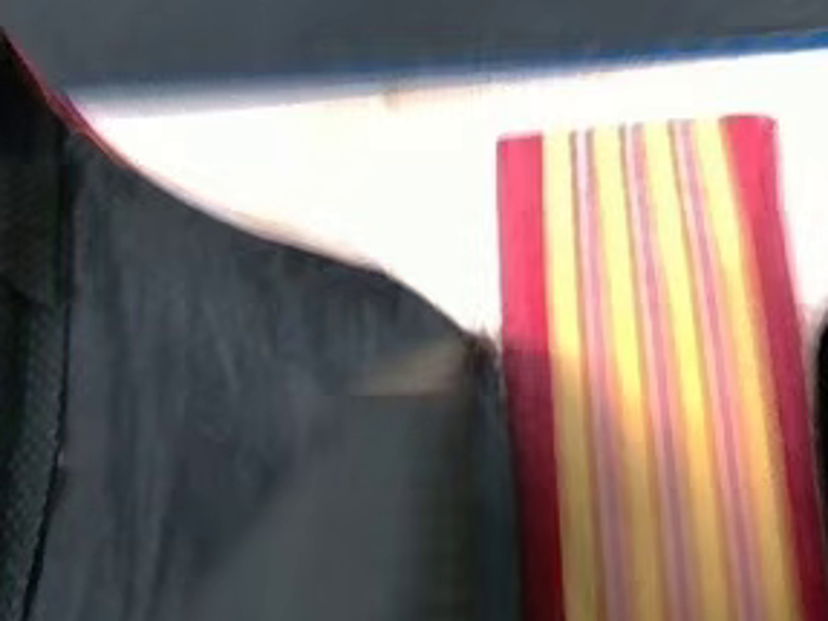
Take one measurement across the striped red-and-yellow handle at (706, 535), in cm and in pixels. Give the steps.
True size ≈ 2.2 cm
Endpoints: (522, 552), (821, 526)
Size in the image = sqrt((821 - 522)^2 + (552 - 526)^2) = 300 px
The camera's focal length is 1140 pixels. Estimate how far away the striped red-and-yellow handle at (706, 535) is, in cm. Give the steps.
Distance = focal length * true size / size in the image = 1140 * 2.2 / 300 = 8.4 cm
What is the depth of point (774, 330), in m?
0.090
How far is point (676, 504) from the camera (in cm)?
8.4
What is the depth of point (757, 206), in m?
0.097
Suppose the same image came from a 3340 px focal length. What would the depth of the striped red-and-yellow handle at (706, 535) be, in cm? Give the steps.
Distance = focal length * true size / size in the image = 3340 * 2.2 / 300 = 24.5 cm
